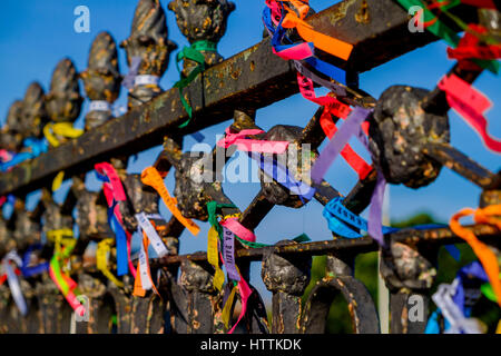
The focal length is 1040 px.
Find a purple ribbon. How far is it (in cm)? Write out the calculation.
Pixel: (339, 142)
Edges: (312, 179), (363, 108)
Size in the image = sqrt((363 - 312)**2 + (179 - 108)**2) = 87 px
True size ~ 7.0 cm
Distance = focal length * true size / size in the image = 1040 * 7.0 / 87 = 83.7 cm
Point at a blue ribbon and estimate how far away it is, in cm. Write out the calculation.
Pixel: (360, 223)
Edges: (322, 213), (459, 250)
Size in the image = sqrt((459 - 322)**2 + (250 - 213)**2) = 142 px
True size ~ 12.0 cm
Distance = focal length * true size / size in the image = 1040 * 12.0 / 142 = 87.9 cm
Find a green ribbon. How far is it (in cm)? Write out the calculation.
Pixel: (219, 228)
Edges: (207, 213), (308, 240)
Size in the image = sqrt((308 - 207)**2 + (240 - 213)**2) = 105 px
True size ~ 10.5 cm
Distance = focal length * true size / size in the image = 1040 * 10.5 / 105 = 104.0 cm
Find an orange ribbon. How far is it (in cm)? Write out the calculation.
Pixel: (316, 36)
Edges: (285, 16), (349, 56)
Size in the image = sqrt((349 - 285)**2 + (56 - 16)**2) = 75 px
True size ~ 6.3 cm
Distance = focal length * true size / size in the image = 1040 * 6.3 / 75 = 87.4 cm
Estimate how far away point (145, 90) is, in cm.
126.8
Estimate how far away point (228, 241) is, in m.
1.006
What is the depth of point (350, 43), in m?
0.867
